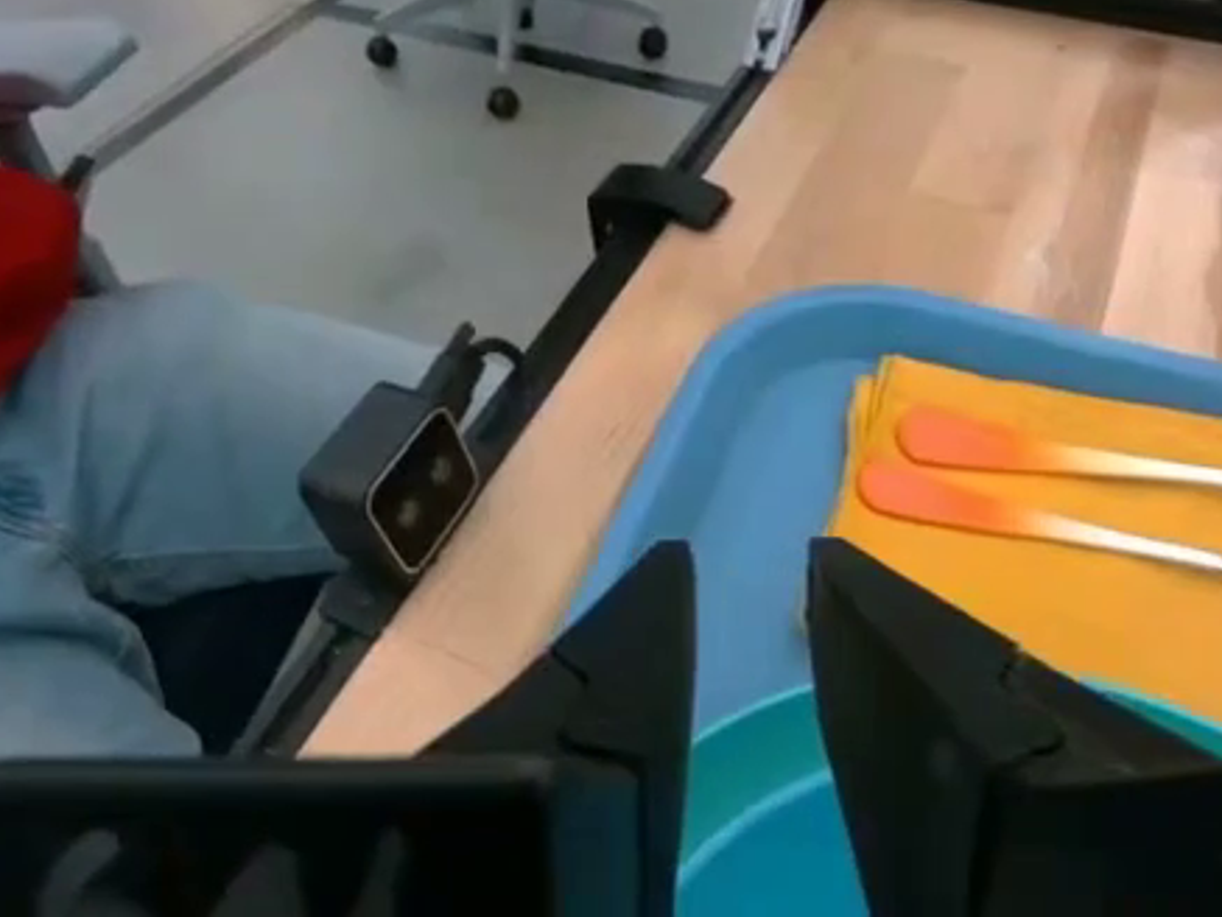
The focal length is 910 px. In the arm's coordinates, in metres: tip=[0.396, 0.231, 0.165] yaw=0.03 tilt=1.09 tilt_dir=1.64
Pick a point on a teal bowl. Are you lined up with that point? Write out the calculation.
Teal bowl: at (762, 845)
Where the gripper would land if lowered vertically: (750, 910)
Error right in the image ≈ 0.004 m
Error up in the image ≈ 0.014 m
Image right, in the arm's axes = (cos(yaw), sin(yaw)) = (cos(0.03), sin(0.03)) = (1.000, 0.030)
Image up, in the arm's axes = (-sin(yaw), cos(yaw)) = (-0.030, 1.000)
Move = error right × image right + error up × image up = 0.004 × (1.000, 0.030) + 0.014 × (-0.030, 1.000) = (0.004, 0.014) m
New position = tip + move = (0.396, 0.231) + (0.004, 0.014) = (0.400, 0.245) m
Length of the move = √(0.004² + 0.014²) = 0.015 m
Lined up (within 0.02 m)? 0.015 < 0.02, so yes
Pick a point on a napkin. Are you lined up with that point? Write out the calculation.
Napkin: at (1192, 636)
Where the gripper would land if lowered vertically: (750, 910)
Error right in the image ≈ 0.135 m
Error up in the image ≈ 0.070 m
Image right, in the arm's axes = (cos(yaw), sin(yaw)) = (cos(0.03), sin(0.03)) = (1.000, 0.030)
Image up, in the arm's axes = (-sin(yaw), cos(yaw)) = (-0.030, 1.000)
Move = error right × image right + error up × image up = 0.135 × (1.000, 0.030) + 0.070 × (-0.030, 1.000) = (0.133, 0.074) m
New position = tip + move = (0.396, 0.231) + (0.133, 0.074) = (0.529, 0.305) m
Length of the move = √(0.133² + 0.074²) = 0.152 m
Lined up (within 0.02 m)? 0.152 ≥ 0.02, so no
